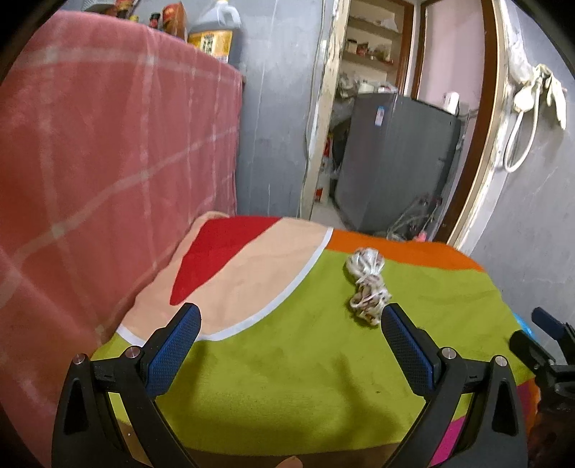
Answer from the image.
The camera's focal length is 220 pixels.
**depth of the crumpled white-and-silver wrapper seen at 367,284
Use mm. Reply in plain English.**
The camera sees the crumpled white-and-silver wrapper seen at 367,284 at a depth of 202 millimeters.

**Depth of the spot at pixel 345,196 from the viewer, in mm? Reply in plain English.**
The spot at pixel 345,196 has a depth from the camera of 1369 millimeters.

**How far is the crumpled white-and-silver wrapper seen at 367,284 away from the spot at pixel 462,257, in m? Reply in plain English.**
The distance of the crumpled white-and-silver wrapper seen at 367,284 from the spot at pixel 462,257 is about 0.253 meters.

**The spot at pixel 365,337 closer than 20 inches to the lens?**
yes

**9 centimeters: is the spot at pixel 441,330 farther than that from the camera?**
yes

